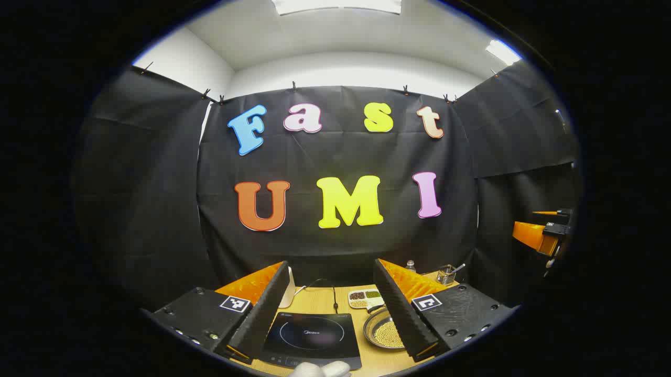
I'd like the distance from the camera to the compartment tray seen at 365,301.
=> ~56.2 cm.
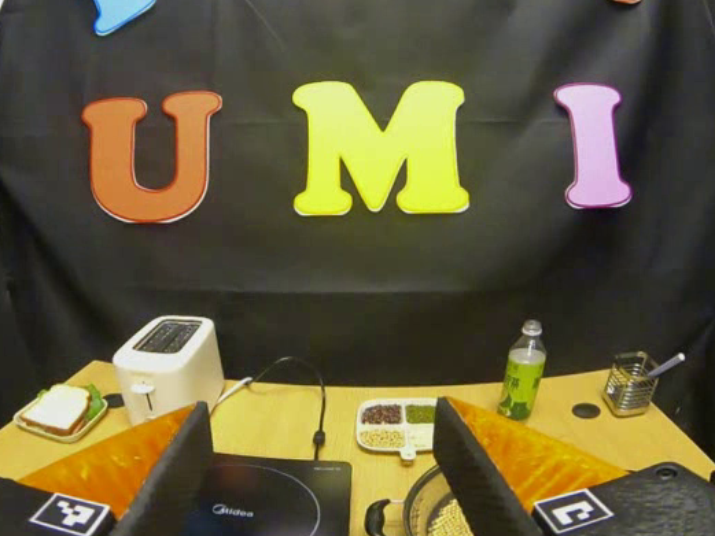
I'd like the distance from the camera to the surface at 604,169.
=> ~78.4 cm.
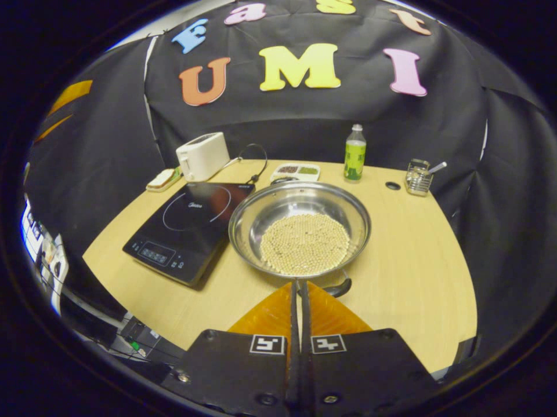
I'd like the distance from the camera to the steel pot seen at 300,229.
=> ~41.3 cm.
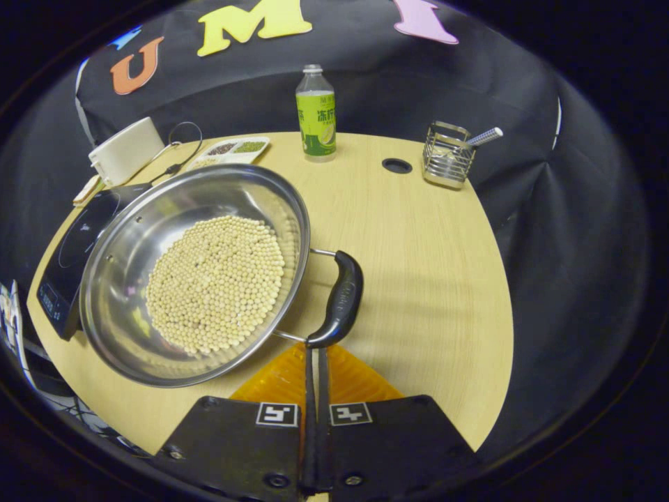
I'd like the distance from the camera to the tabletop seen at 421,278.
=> ~22.7 cm.
